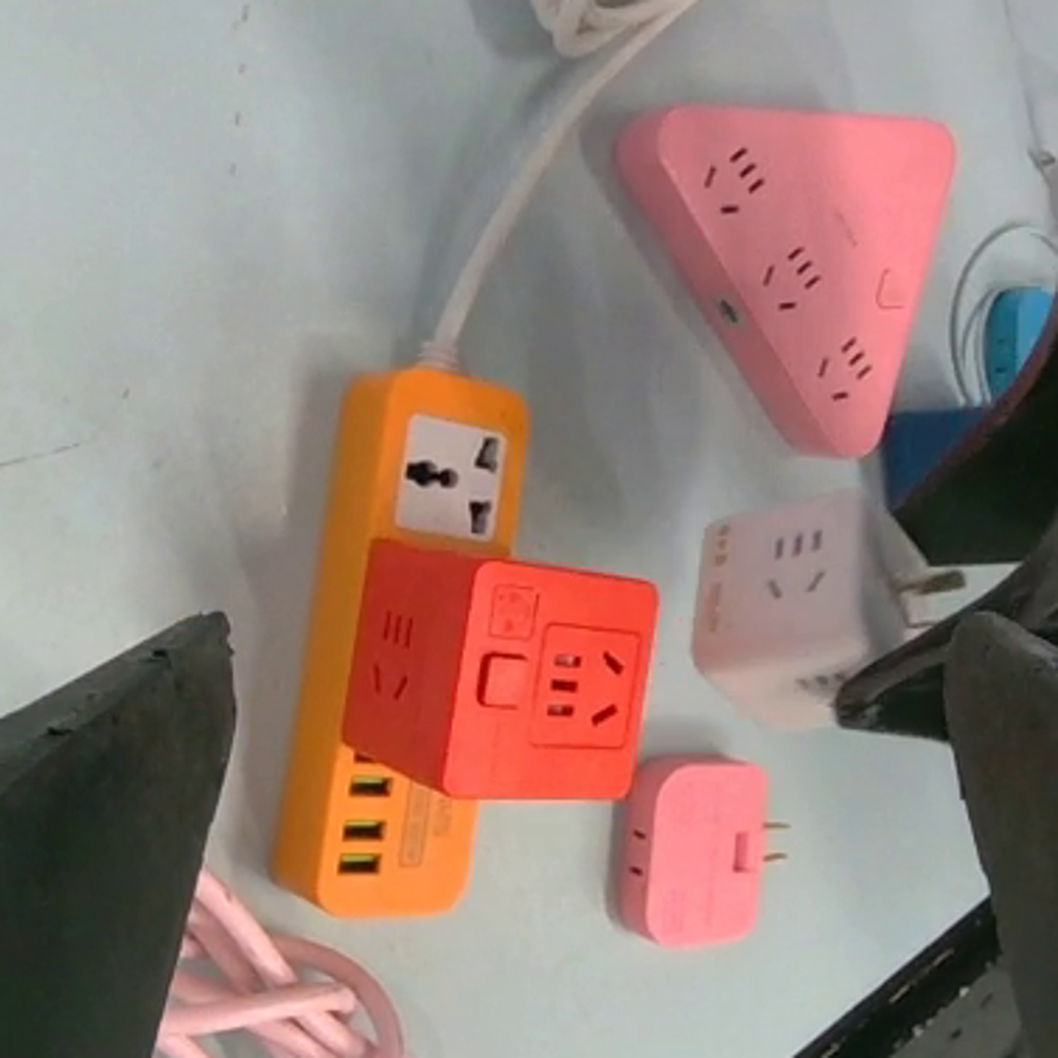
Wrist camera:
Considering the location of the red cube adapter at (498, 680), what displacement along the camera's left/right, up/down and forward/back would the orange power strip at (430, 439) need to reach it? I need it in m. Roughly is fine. Right 0.02m, down 0.06m, back 0.06m.
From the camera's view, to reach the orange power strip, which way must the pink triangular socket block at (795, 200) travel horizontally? Left.
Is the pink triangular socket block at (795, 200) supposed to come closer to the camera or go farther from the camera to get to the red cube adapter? Closer.
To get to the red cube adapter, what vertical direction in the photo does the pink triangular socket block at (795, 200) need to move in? Down.
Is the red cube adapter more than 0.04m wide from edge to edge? Yep.
